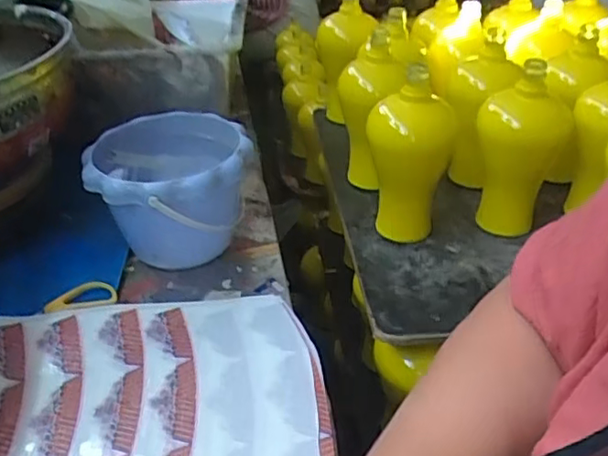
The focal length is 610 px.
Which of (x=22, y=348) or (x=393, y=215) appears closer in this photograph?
(x=22, y=348)

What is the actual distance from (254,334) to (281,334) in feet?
0.079

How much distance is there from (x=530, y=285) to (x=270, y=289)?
0.284 m

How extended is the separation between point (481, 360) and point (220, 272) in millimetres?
317

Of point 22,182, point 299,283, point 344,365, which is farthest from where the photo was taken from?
point 299,283

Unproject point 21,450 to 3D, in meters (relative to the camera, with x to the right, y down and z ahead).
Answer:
(-0.204, 0.160, 0.439)

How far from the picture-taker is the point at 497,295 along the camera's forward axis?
0.379 m

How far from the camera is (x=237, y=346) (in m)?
0.516

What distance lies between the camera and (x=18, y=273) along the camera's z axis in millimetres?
598

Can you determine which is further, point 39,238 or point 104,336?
point 39,238

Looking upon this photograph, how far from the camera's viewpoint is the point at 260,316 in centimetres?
54.9

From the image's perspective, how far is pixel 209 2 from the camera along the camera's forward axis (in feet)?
3.124

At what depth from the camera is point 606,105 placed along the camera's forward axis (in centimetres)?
71.2

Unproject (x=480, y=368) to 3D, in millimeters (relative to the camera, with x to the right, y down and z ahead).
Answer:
(96, 77, 332)

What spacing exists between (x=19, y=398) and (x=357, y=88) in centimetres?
52.3

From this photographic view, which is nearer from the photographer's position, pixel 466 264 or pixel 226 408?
pixel 226 408

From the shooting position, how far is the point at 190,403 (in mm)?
465

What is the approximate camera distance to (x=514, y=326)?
34.8cm

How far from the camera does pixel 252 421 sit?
1.486 feet

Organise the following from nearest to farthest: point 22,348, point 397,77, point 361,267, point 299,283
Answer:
1. point 22,348
2. point 361,267
3. point 397,77
4. point 299,283

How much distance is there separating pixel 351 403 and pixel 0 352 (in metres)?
0.705

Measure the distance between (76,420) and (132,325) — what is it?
0.098 meters

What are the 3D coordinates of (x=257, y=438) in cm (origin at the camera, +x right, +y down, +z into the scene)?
(-3.4, 15.2, 44.1)
